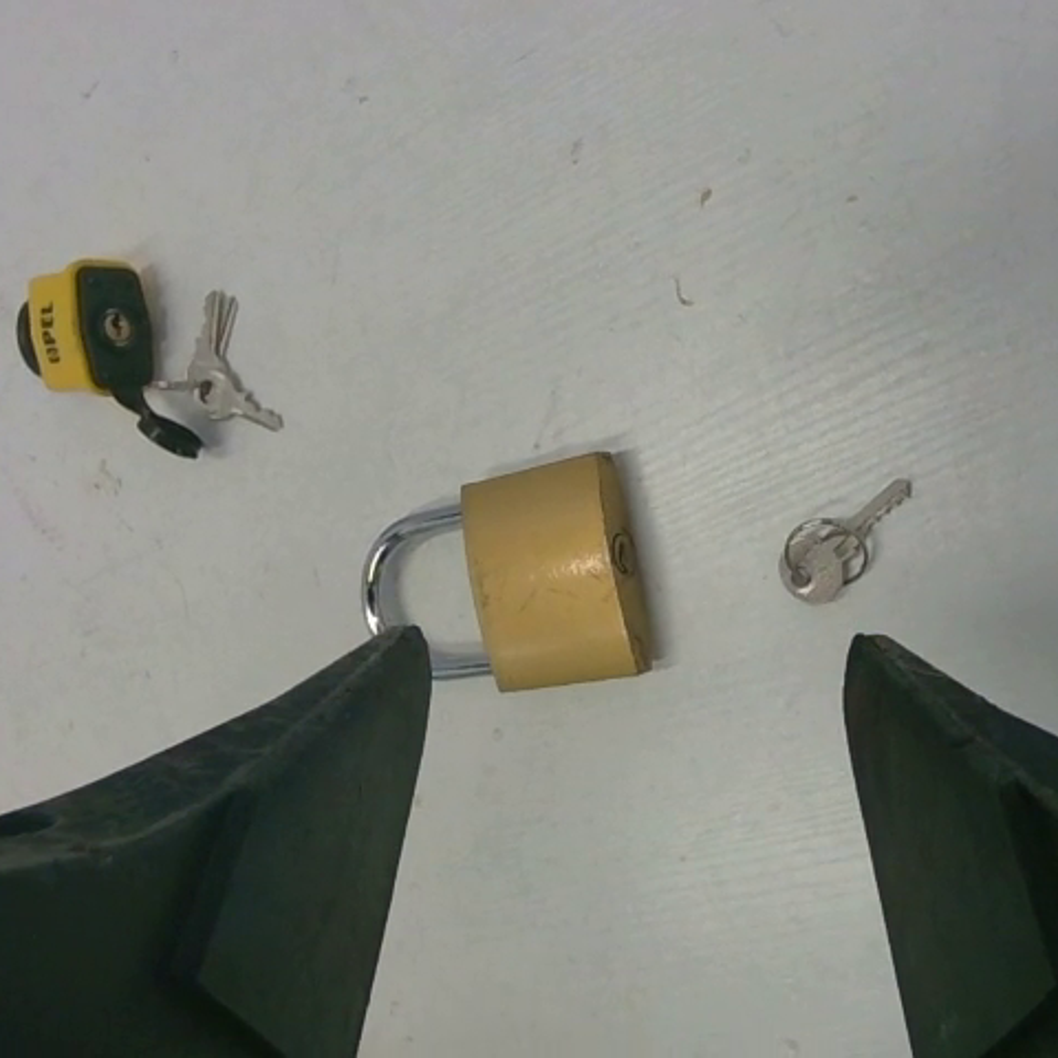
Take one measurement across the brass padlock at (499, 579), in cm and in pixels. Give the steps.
Actual size ~ 6.4 cm
Endpoints: (482, 482), (519, 688)
Size in pixels = sqrt((519 - 482)**2 + (688 - 482)**2) = 209 px
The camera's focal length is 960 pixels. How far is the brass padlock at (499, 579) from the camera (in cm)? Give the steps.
Distance = focal length * actual size / size in pixels = 960 * 6.4 / 209 = 29.4 cm
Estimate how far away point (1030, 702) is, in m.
0.249
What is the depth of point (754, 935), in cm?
28.4
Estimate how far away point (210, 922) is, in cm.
7.4
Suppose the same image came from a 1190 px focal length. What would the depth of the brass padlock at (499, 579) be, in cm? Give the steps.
Distance = focal length * actual size / size in pixels = 1190 * 6.4 / 209 = 36.4 cm
